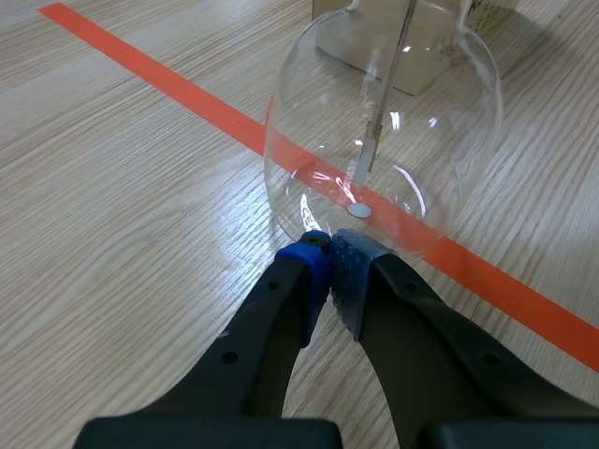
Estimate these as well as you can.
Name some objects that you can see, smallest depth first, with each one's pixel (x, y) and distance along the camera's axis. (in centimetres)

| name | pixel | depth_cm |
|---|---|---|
| red tape strip | [565, 330] | 16.2 |
| clear round glass flask | [384, 117] | 23.1 |

